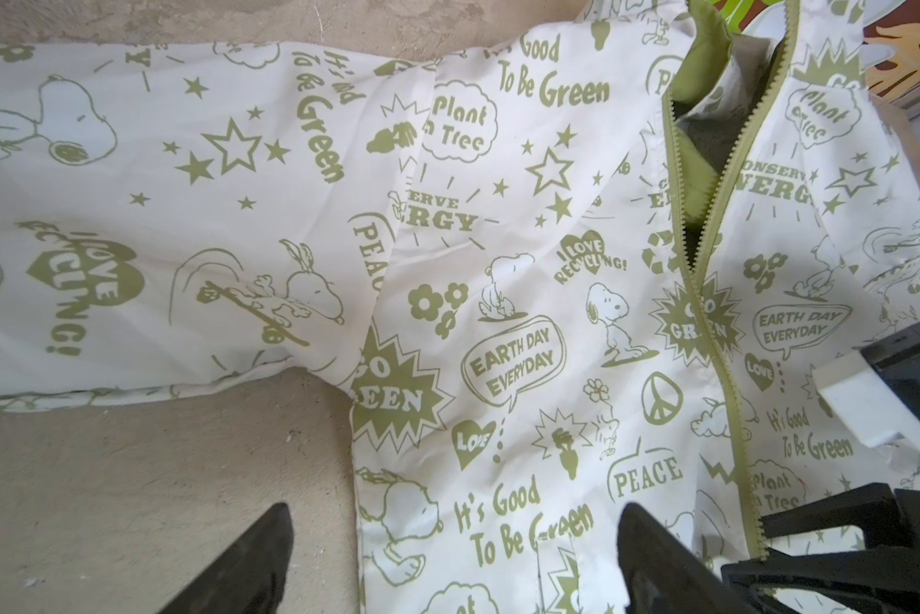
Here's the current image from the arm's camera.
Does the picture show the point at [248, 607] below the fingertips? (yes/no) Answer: Yes.
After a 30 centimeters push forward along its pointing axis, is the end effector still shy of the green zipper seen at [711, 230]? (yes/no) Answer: No.
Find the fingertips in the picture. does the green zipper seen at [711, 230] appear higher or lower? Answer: Higher.
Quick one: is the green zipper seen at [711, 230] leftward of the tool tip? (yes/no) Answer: No.
